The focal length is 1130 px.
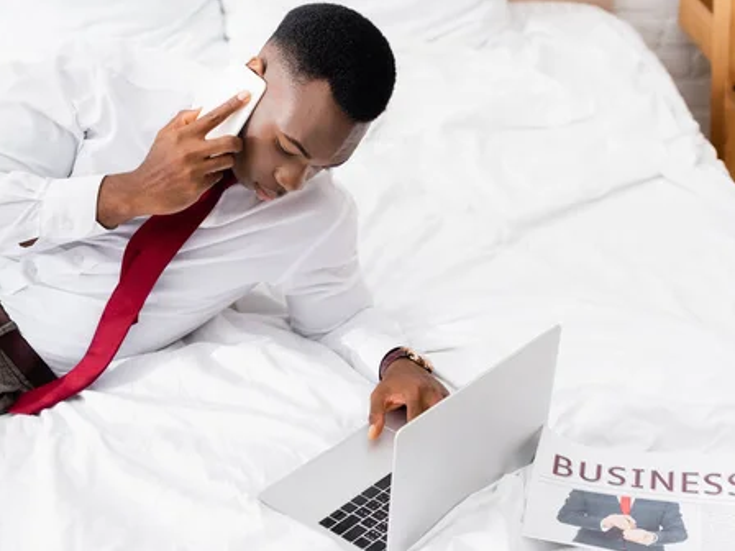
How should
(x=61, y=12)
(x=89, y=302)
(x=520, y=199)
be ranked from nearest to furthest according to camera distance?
(x=89, y=302)
(x=520, y=199)
(x=61, y=12)

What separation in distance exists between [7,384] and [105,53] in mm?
442

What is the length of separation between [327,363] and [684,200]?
2.40ft

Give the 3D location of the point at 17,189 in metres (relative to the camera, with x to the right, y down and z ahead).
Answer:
(-0.38, -0.09, 1.22)

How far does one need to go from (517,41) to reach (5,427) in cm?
139

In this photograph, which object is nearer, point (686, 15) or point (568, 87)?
point (568, 87)

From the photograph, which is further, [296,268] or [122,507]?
[296,268]

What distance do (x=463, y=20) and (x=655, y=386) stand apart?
1110 mm

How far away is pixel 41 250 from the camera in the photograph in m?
1.34

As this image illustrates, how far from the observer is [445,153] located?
1.93 meters

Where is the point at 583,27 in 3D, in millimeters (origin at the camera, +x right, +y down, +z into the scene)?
(453, -522, 2386)

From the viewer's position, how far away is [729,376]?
1.40m

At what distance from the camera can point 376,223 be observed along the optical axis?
1.78 meters

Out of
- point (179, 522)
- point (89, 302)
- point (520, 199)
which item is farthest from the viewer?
point (520, 199)

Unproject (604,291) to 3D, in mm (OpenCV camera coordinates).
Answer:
(336, 22, 1615)

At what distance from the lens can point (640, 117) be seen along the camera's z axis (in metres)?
2.04

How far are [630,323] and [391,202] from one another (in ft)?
1.55

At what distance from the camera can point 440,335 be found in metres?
1.52

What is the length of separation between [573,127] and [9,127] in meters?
1.08

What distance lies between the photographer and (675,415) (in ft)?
4.36

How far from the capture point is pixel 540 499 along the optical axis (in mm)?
1159

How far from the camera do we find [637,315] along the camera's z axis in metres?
1.54
